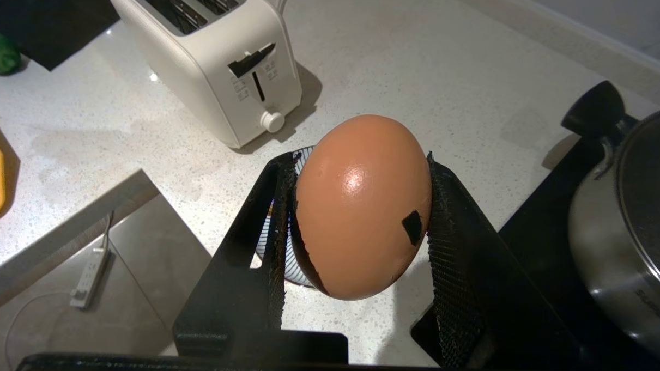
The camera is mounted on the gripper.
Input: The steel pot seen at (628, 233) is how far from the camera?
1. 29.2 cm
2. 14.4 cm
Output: 1
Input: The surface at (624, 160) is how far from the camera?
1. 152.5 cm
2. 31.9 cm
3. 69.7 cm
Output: 2
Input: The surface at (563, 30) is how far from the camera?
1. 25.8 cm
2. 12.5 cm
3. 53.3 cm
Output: 3
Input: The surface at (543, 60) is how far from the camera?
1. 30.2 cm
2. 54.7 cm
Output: 2
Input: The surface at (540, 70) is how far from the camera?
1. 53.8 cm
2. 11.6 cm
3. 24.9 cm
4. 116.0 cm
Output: 1
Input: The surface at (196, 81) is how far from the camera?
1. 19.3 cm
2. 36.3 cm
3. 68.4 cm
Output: 2
